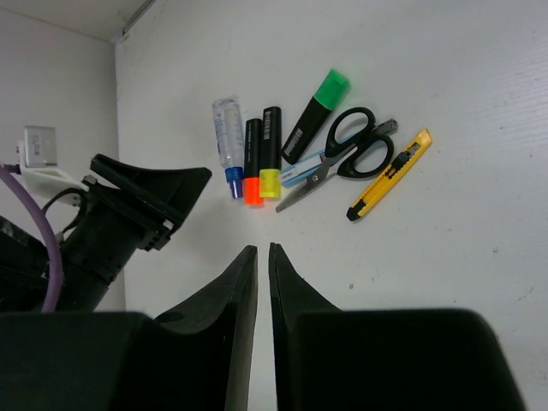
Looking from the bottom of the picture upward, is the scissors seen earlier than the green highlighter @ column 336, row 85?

yes

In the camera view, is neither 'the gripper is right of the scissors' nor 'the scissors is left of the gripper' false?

no

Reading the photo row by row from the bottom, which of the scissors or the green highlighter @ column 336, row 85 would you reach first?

the scissors

